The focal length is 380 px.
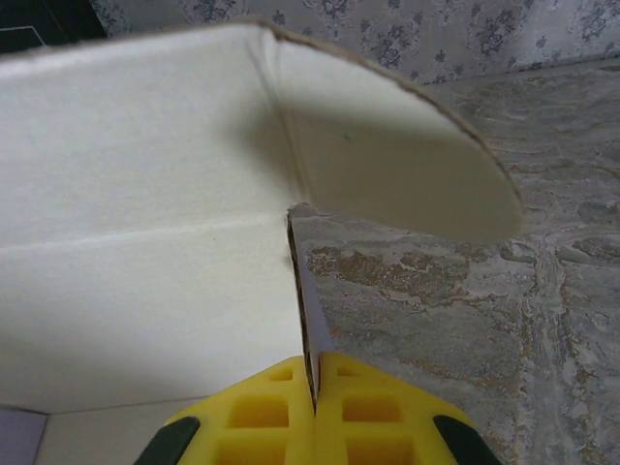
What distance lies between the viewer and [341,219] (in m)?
0.318

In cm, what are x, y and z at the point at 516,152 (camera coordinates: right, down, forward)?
(19.0, -7.4, 34.7)

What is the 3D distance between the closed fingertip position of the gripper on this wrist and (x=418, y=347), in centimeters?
17.6

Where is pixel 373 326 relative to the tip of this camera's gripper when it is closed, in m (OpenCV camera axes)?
(0.042, 0.030, 0.168)

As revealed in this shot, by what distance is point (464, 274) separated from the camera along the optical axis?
27.8 centimetres

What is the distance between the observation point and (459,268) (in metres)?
0.281

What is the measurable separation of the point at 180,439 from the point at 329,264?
23.8cm

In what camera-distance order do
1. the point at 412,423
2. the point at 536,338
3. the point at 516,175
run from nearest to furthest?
1. the point at 412,423
2. the point at 536,338
3. the point at 516,175

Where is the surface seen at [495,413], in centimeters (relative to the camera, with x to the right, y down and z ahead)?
(10.9, 10.7, 22.3)

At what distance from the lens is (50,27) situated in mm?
220

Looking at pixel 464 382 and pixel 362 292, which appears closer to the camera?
pixel 464 382

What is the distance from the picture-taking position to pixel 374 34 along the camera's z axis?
0.395m

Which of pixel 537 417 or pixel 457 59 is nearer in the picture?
pixel 537 417

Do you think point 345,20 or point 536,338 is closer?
point 536,338

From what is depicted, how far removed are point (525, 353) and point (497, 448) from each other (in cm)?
6.2

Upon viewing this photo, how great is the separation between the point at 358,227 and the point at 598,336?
178 millimetres

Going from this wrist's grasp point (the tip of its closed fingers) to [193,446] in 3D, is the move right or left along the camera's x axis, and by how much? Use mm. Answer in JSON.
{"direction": "left", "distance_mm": 19}

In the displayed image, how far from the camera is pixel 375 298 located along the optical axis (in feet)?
0.897

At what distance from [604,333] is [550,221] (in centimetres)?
9.3

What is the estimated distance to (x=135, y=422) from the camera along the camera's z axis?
0.218 m

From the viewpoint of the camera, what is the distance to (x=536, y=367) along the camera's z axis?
0.236 meters

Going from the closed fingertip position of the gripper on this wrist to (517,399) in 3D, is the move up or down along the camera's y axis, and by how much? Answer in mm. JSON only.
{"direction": "down", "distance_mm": 65}

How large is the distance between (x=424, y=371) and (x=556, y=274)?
0.124m

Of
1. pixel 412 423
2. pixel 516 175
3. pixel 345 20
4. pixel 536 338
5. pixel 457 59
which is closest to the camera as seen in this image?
pixel 412 423

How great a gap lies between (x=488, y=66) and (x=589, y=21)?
4.21 inches

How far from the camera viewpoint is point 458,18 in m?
0.392

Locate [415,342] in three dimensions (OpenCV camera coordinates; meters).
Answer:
(0.069, 0.073, 0.252)
